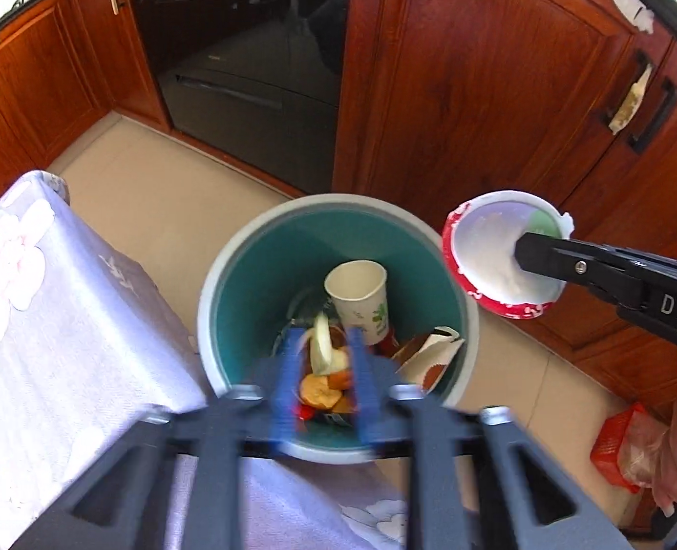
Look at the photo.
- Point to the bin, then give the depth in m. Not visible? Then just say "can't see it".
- [252, 256], 0.27 m
